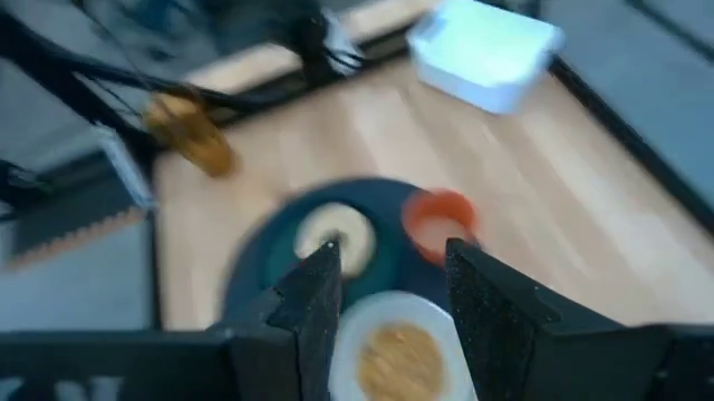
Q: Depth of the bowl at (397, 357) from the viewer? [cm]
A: 42.5 centimeters
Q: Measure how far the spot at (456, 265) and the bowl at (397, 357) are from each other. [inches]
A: 14.6 inches
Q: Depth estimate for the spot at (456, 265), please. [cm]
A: 9.4 centimeters
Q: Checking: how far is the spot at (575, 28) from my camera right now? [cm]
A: 179.1 centimeters
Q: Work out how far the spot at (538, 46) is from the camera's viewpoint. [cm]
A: 54.1 centimeters
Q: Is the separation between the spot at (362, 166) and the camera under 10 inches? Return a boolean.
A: False
